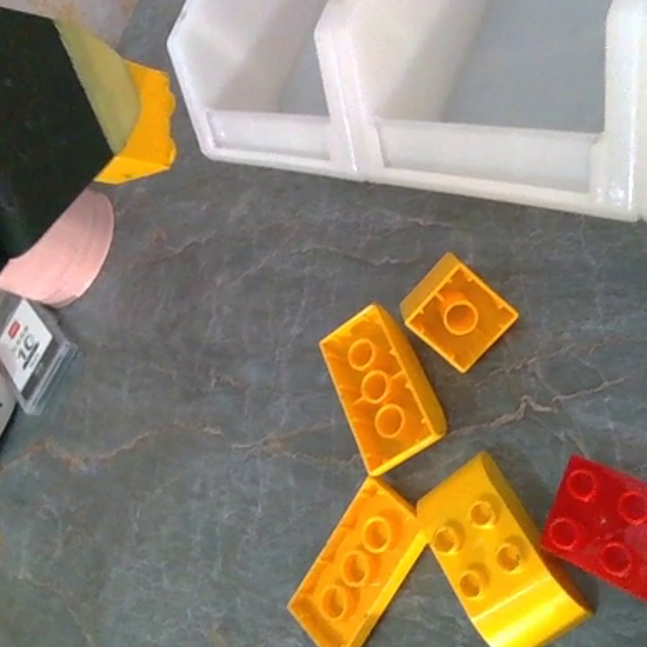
Q1. Sliding the camera sideways to centre the small white tag at (25, 341), which way should it move, left or right?
A1. left

Q2. If someone meant to list the yellow lego at (519, 596) and the small white tag at (25, 341) from right to left but mistakenly went left to right, which would they name first, the yellow lego at (519, 596) or the small white tag at (25, 341)?
A2. the small white tag

Q3. If the camera's far clipping plane were pulled steadily inward, which of the yellow lego at (519, 596) or the small white tag at (25, 341) would get clipped first?
A3. the small white tag

